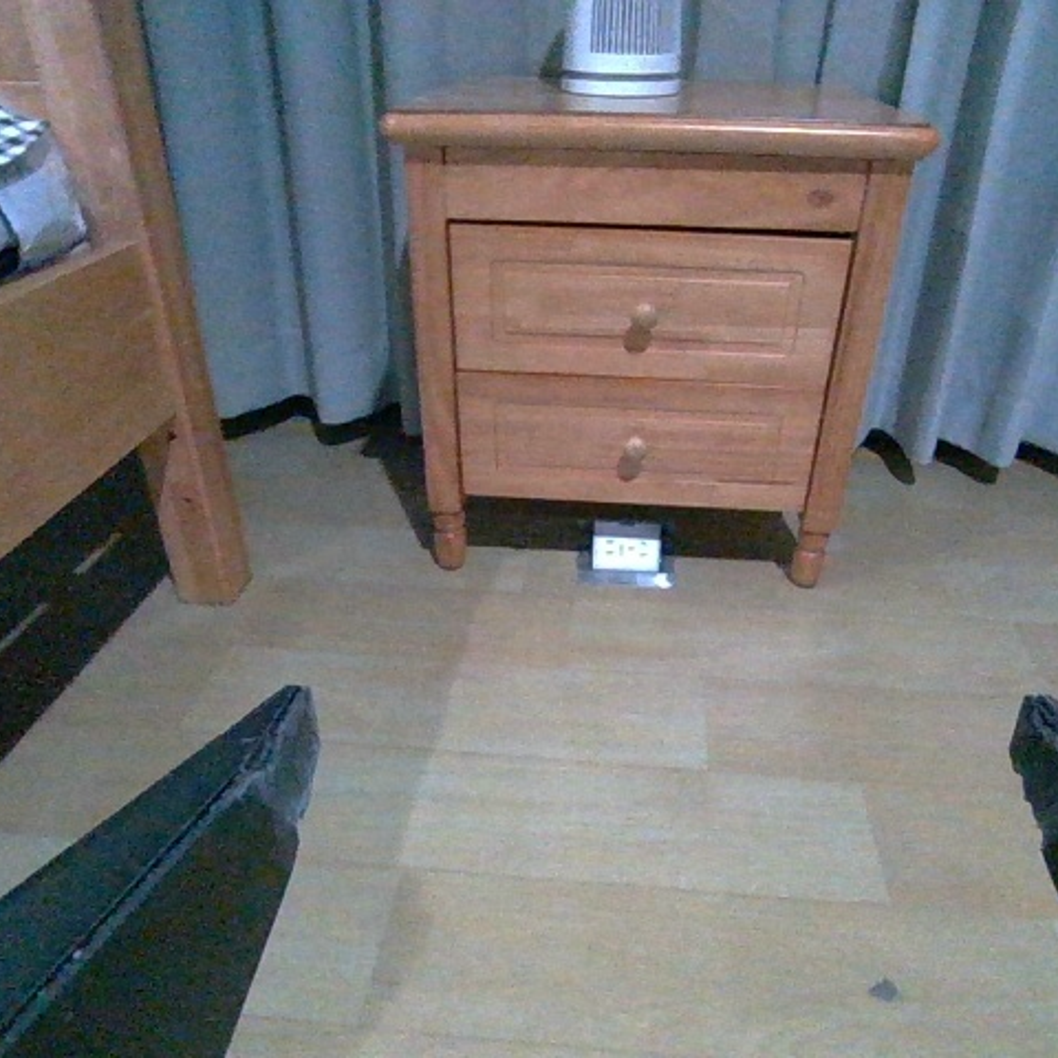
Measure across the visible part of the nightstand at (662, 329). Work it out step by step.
True span ~ 44.8 cm
Endpoints: (414, 317), (876, 340)
Apparent span = sqrt((876 - 414)**2 + (340 - 317)**2) = 463 px
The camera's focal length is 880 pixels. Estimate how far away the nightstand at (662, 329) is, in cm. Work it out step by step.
Distance from the camera = focal length * true span / apparent span = 880 * 44.8 / 463 = 85.1 cm
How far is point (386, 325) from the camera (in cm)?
124.2
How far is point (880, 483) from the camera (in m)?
1.249
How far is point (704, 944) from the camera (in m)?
0.634
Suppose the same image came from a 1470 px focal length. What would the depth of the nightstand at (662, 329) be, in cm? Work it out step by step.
Distance from the camera = focal length * true span / apparent span = 1470 * 44.8 / 463 = 142.2 cm
